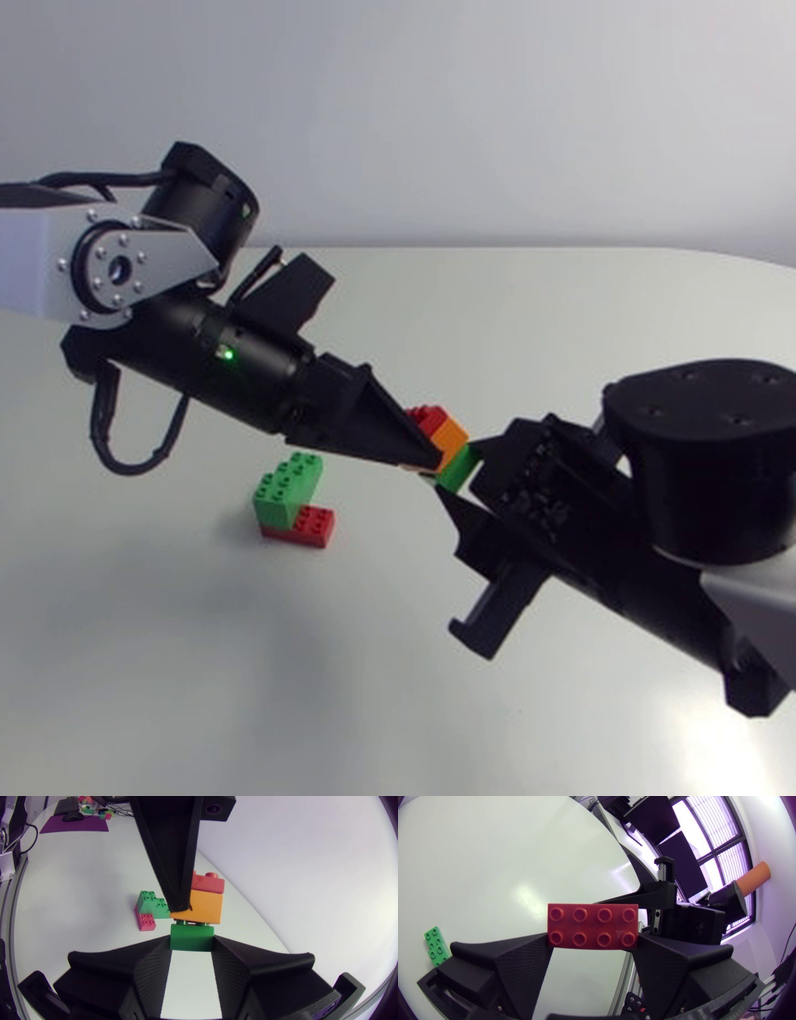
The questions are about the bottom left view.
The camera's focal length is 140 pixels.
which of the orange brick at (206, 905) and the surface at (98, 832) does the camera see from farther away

surface at (98, 832)

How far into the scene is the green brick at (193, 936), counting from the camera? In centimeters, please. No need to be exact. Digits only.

10

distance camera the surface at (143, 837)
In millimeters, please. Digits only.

75

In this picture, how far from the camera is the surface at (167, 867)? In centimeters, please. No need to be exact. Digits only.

8

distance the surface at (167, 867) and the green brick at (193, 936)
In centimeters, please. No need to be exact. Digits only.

5

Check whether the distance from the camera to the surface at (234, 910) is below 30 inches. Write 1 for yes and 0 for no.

1

